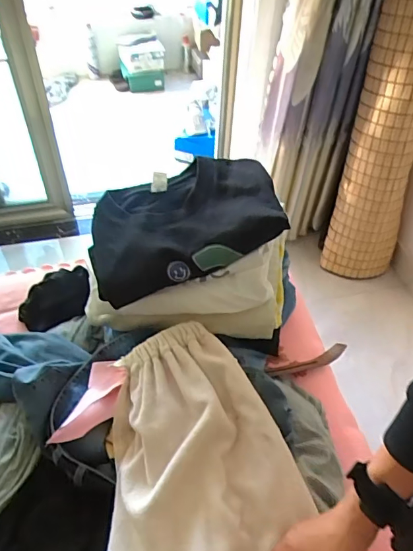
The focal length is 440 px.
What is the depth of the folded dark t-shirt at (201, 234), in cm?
69.1
